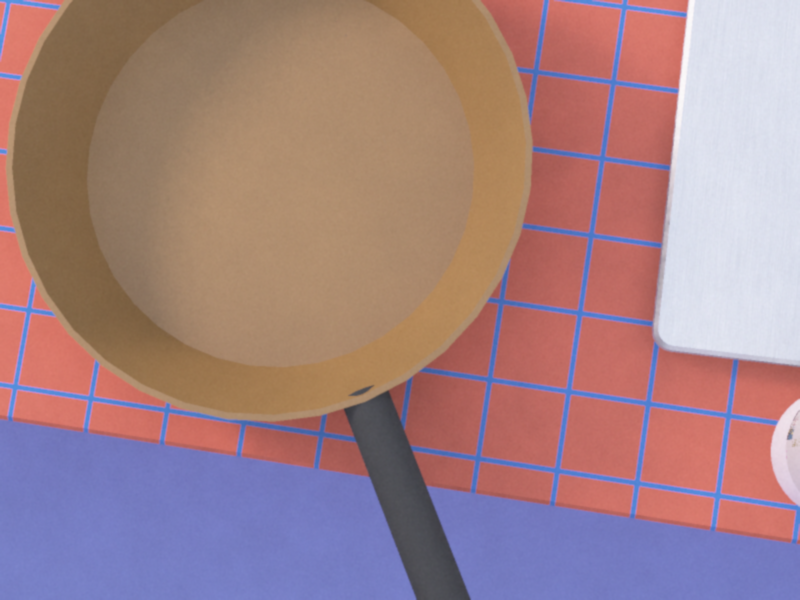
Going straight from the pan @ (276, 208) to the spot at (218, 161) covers 4 cm.
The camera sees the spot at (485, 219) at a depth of 75 cm.
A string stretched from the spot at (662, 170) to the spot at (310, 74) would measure 17 cm.
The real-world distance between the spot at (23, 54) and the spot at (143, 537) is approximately 67 cm.
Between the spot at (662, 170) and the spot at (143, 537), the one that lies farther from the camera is the spot at (143, 537).
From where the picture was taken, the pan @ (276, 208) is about 77 cm away.
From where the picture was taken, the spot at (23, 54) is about 79 cm away.
